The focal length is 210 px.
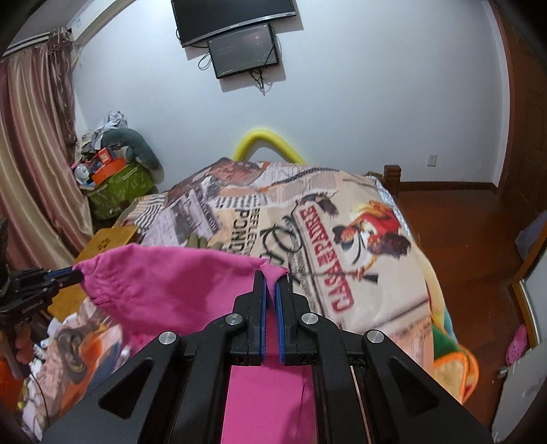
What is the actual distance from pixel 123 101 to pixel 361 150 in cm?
187.5

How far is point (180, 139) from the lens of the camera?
4.567ft

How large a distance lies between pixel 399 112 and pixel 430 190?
69.5cm

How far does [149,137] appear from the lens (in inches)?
55.10

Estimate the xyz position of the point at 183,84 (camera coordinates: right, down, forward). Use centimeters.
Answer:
(-57.6, -96.9, 112.2)

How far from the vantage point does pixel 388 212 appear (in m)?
0.40

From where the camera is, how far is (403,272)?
0.28 meters

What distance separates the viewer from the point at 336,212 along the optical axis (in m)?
0.43

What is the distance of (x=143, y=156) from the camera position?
1.38m

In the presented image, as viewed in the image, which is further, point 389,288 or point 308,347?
point 389,288

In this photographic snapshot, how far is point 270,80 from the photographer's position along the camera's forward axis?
3.486 ft

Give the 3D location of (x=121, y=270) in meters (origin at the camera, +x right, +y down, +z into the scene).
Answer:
(-0.120, 0.036, 0.141)

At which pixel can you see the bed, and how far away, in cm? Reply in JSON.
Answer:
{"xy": [359, 246], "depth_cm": 35.7}

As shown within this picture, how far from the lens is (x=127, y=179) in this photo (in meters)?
1.32

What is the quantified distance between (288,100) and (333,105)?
0.931ft

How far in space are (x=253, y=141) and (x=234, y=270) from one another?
133.3 cm

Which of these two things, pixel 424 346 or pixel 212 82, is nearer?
pixel 424 346

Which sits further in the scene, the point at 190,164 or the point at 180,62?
the point at 190,164
